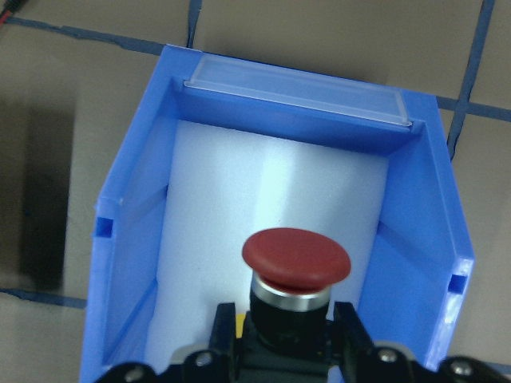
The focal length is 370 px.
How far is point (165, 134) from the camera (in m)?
0.270
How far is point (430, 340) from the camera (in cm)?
22.1
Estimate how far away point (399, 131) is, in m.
0.270
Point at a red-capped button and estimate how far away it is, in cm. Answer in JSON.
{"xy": [299, 261], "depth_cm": 14.0}
